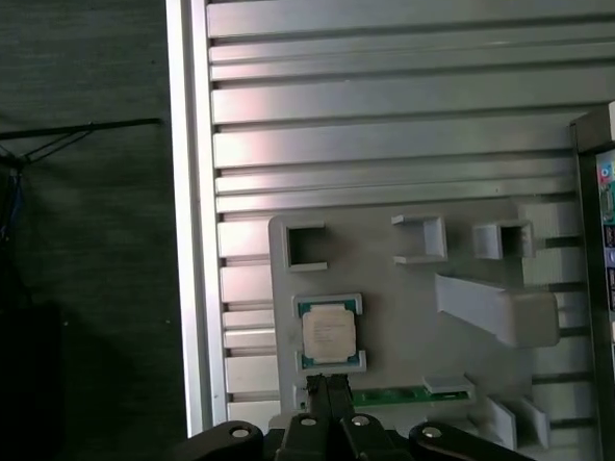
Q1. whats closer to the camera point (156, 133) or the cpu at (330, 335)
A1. The cpu at (330, 335).

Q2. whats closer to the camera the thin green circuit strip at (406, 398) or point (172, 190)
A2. The thin green circuit strip at (406, 398).

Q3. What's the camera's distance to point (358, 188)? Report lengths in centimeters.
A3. ~36.7 cm.

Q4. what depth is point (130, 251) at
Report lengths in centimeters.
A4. ~119.8 cm.

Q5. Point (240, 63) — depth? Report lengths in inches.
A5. ~14.6 in.

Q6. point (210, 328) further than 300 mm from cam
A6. Yes.

